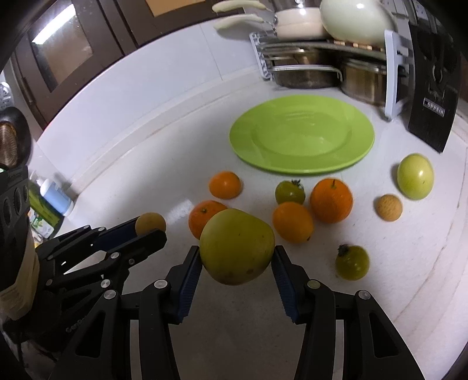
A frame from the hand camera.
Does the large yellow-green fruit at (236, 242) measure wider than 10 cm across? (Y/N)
N

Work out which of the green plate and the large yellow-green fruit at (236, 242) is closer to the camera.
The large yellow-green fruit

